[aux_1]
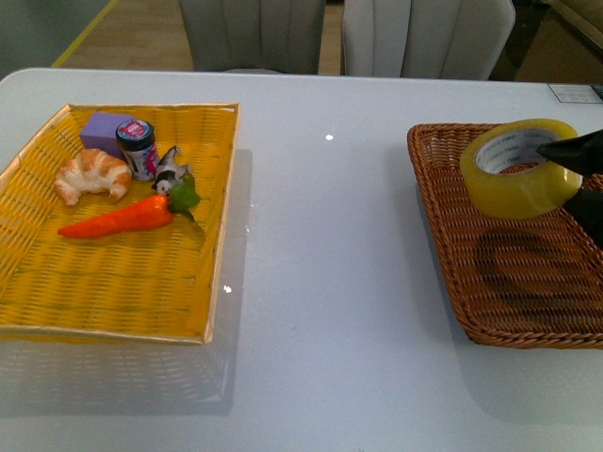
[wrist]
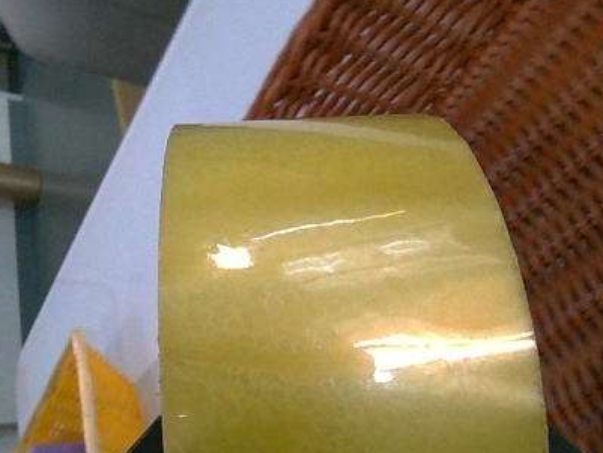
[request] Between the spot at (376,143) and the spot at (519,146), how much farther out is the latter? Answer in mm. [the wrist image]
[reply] 130 mm
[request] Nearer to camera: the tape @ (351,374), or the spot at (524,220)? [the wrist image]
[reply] the tape @ (351,374)
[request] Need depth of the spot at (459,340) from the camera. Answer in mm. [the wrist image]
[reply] 76 mm
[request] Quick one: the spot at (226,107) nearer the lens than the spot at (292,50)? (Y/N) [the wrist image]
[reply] N
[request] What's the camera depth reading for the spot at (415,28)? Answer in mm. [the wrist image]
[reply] 246 mm
